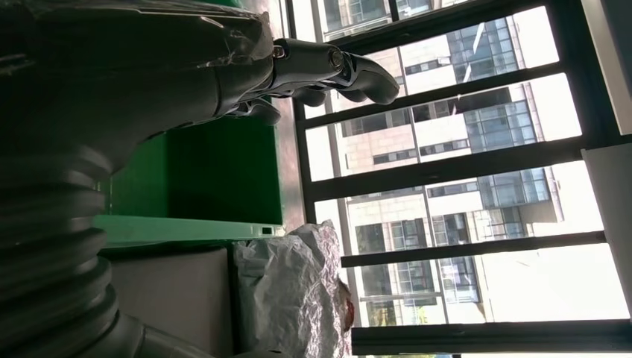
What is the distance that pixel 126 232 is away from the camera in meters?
0.190

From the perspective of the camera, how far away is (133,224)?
0.640 feet
